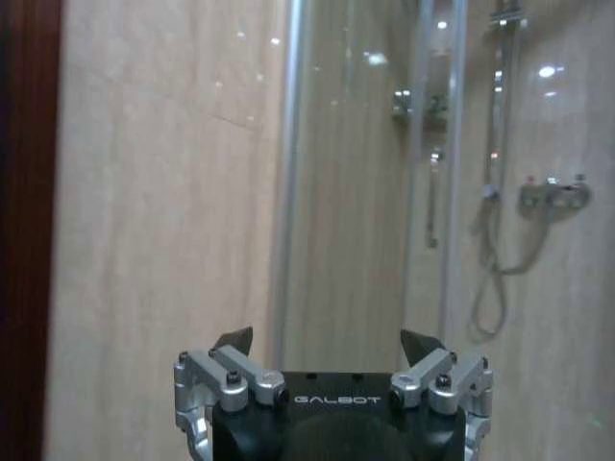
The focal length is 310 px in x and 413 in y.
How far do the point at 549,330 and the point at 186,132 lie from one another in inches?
52.01

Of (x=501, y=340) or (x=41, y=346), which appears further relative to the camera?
(x=501, y=340)

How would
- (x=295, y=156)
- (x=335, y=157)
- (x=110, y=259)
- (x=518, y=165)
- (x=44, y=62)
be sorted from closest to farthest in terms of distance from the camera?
(x=44, y=62), (x=110, y=259), (x=335, y=157), (x=295, y=156), (x=518, y=165)

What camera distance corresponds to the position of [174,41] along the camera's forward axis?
2.236ft

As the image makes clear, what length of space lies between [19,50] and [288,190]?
1.905 ft

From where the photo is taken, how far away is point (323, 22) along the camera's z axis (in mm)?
865

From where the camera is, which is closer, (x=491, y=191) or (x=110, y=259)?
(x=110, y=259)

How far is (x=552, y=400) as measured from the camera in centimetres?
114.0

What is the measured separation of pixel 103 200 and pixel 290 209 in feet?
1.497

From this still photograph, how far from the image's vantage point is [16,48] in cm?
49.7

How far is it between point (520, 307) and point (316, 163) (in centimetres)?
94.2

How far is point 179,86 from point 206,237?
10.37 inches

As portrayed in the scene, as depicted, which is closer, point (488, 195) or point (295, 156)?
point (295, 156)

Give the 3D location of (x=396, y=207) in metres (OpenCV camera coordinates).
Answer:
(0.187, -0.043, 0.692)

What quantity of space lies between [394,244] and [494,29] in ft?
3.546

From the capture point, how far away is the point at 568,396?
1.112 meters

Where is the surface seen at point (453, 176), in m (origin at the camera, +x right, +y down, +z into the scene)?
(0.291, -0.089, 0.644)

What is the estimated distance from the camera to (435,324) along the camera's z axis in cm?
65.2

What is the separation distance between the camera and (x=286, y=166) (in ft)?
2.961

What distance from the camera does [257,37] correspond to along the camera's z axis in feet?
2.742

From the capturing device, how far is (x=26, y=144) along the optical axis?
506mm

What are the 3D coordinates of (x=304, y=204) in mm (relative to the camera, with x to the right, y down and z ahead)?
(-22, -63, 885)

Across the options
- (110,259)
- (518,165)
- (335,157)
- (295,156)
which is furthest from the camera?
(518,165)
